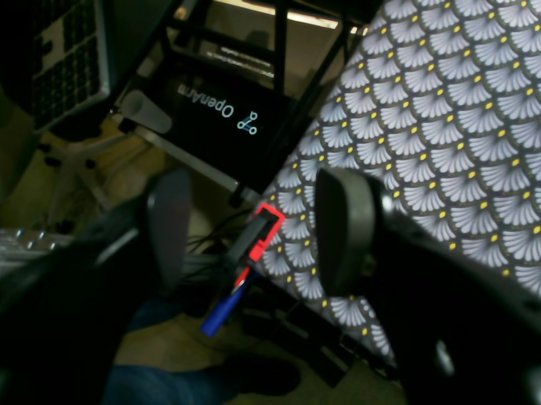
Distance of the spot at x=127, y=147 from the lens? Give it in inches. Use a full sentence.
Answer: The spot at x=127, y=147 has a depth from the camera of 61.0 in.
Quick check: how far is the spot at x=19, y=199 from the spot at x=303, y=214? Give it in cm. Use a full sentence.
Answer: The real-world distance between the spot at x=19, y=199 and the spot at x=303, y=214 is approximately 198.2 cm.
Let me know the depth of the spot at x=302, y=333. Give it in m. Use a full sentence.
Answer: Looking through the camera, the spot at x=302, y=333 is about 1.063 m away.
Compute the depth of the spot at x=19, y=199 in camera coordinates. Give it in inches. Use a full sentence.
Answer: From the lens, the spot at x=19, y=199 is about 65.2 in away.
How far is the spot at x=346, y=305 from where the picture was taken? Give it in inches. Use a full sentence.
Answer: The distance between the lens and the spot at x=346, y=305 is 11.0 in.
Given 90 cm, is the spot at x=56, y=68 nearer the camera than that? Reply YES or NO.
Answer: YES
